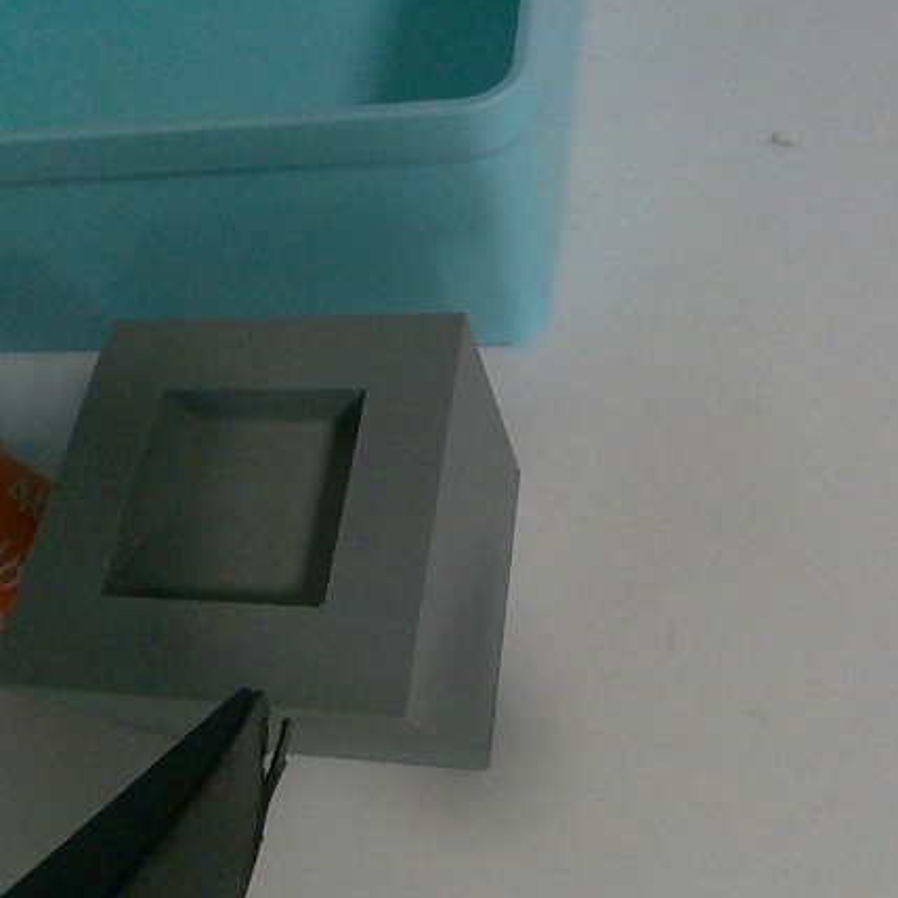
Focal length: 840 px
Q1. How far ahead along the tool axis is the square-recess cube at (282, 508) from the TCP?
A1. Roughly 0.084 meters

Q2. Compute the distance between the fingertips and the box at (57, 168).
A2. Roughly 0.197 meters

Q3. Compared with the jaws, is the square-recess cube at (282, 508) on the left or the right?
A3. Left

